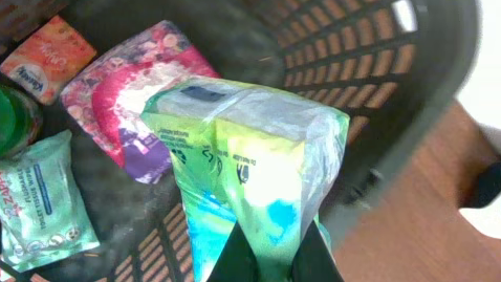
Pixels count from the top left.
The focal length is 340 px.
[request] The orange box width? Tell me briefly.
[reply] The orange box has a width of 7.3 centimetres.
